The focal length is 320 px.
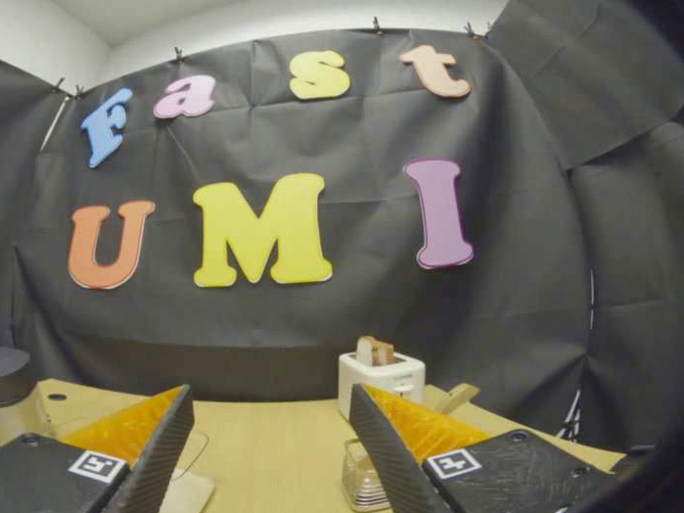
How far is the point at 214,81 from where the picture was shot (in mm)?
946

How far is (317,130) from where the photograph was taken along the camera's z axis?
87.8cm

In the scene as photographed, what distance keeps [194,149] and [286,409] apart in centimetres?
87.2

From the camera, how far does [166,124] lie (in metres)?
0.885

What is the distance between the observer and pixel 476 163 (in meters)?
0.831

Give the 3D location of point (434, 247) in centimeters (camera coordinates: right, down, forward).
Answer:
(23.2, -2.8, 77.6)

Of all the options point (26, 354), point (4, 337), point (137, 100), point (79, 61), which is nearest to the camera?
point (26, 354)

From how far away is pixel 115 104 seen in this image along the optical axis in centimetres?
90.0

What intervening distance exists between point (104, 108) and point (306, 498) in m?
1.488

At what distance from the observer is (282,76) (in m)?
0.943

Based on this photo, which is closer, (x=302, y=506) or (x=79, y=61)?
(x=302, y=506)

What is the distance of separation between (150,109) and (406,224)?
0.987m

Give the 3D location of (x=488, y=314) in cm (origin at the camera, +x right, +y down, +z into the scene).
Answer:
(39.2, 16.1, 77.2)

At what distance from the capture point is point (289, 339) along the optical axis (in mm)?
731

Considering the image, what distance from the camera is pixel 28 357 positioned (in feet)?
0.923

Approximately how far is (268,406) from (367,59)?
4.238 feet

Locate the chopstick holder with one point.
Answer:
[363, 477]
